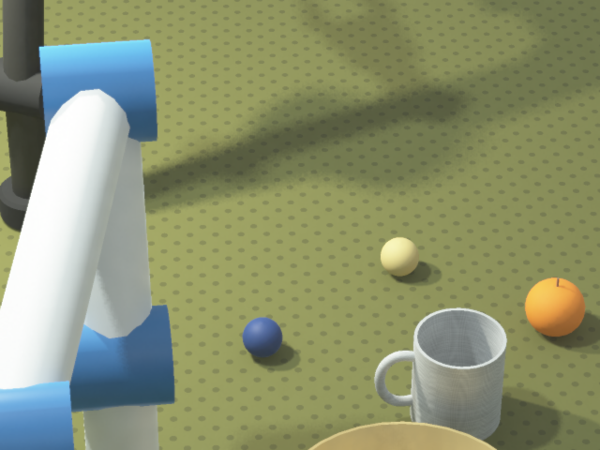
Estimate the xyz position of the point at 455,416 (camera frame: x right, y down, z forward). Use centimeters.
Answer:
(14.6, 18.0, 211.4)

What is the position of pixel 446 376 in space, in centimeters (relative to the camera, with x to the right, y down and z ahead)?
(13.6, 14.0, 208.5)

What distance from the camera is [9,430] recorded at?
1.616 meters

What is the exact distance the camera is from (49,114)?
185.5 cm

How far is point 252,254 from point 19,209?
0.251m

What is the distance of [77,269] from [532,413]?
0.605 m

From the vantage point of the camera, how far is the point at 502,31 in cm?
270.0

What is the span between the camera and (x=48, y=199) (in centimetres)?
177.7

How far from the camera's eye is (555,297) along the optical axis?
7.310 feet

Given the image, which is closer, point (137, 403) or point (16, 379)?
point (16, 379)

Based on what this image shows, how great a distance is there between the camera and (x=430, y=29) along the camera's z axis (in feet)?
8.864

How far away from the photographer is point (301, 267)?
234.5 centimetres

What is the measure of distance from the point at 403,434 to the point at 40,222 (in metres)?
0.490

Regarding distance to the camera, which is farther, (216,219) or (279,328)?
(216,219)

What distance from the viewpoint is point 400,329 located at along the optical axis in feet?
7.442

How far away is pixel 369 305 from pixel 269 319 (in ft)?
0.416
